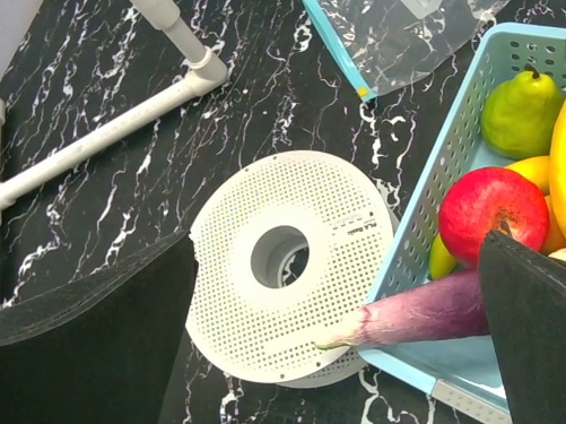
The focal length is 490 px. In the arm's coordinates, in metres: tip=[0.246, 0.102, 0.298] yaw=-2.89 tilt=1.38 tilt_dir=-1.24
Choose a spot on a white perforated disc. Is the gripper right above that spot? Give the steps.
White perforated disc: pixel (299, 200)
Where the gripper would land: (444, 340)
Offset right in the picture ≈ -0.117 m
Offset up in the picture ≈ 0.130 m
Picture right, in the arm's axes = (cos(yaw), sin(yaw)) = (cos(-2.89), sin(-2.89)) = (-0.969, -0.249)
Picture up, in the arm's axes = (-sin(yaw), cos(yaw)) = (0.249, -0.969)
Move = offset right * picture right + offset up * picture up = -0.117 * (-0.969, -0.249) + 0.130 * (0.249, -0.969) = (0.146, -0.097) m
Target = tip + move = (0.246, 0.102) + (0.146, -0.097) = (0.392, 0.005) m
Distance to move = sqrt(0.146^2 + (-0.097)^2) = 0.175 m
Lined up (within 0.02 m)? 0.175 >= 0.02, so no
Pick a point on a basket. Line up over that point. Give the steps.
Basket: pixel (525, 44)
Where the gripper would land: (444, 340)
Offset right in the picture ≈ 0.090 m
Offset up in the picture ≈ 0.237 m
Picture right, in the arm's axes = (cos(yaw), sin(yaw)) = (cos(-2.89), sin(-2.89)) = (-0.969, -0.249)
Picture up, in the arm's axes = (-sin(yaw), cos(yaw)) = (0.249, -0.969)
Move = offset right * picture right + offset up * picture up = 0.090 * (-0.969, -0.249) + 0.237 * (0.249, -0.969) = (-0.028, -0.252) m
Target = tip + move = (0.246, 0.102) + (-0.028, -0.252) = (0.218, -0.150) m
Distance to move = sqrt((-0.028)^2 + (-0.252)^2) = 0.254 m
Lined up to begin with (within 0.02 m)? 0.254 >= 0.02, so no
